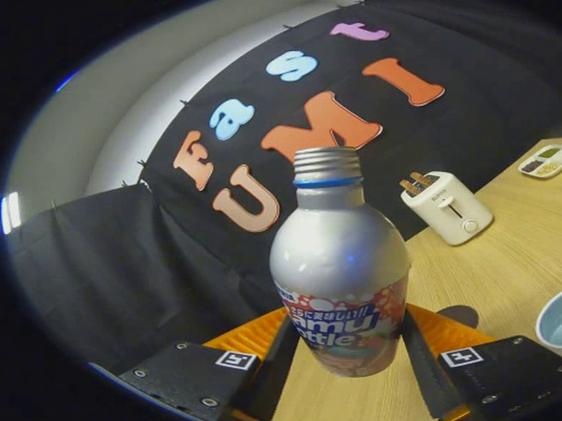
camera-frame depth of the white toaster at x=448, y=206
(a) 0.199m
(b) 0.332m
b
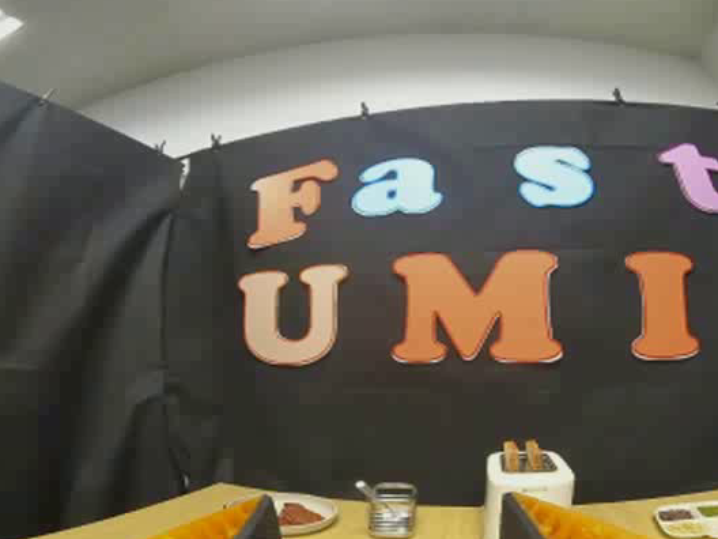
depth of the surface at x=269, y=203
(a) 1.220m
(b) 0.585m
a
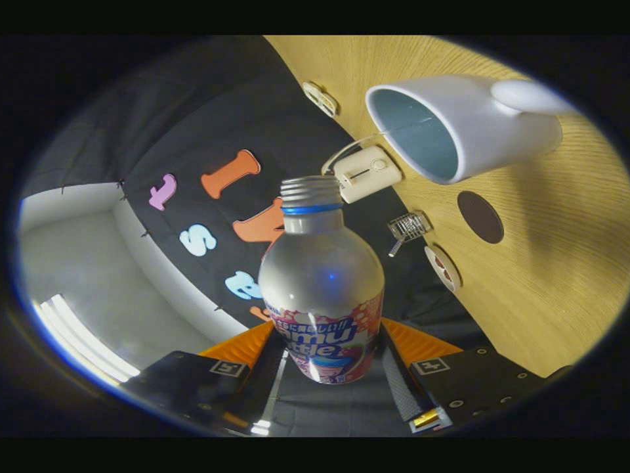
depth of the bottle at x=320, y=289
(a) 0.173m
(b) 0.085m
b
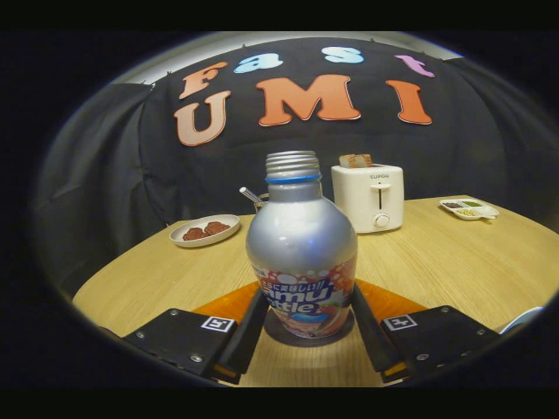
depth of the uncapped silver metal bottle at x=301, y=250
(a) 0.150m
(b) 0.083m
b
